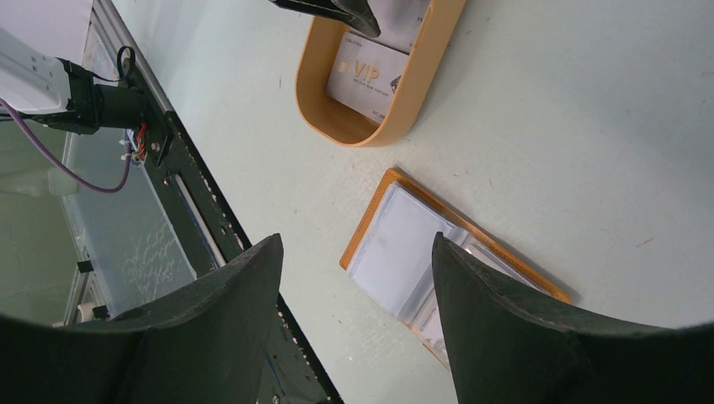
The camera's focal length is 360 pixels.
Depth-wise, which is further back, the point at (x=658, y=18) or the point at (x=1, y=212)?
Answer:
The point at (x=1, y=212).
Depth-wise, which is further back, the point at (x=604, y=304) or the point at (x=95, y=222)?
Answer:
The point at (x=95, y=222).
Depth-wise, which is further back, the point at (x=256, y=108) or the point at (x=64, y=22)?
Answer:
The point at (x=64, y=22).
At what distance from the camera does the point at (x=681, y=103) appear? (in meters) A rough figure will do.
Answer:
0.18 m.
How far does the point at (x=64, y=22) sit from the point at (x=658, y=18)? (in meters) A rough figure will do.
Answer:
0.92 m.
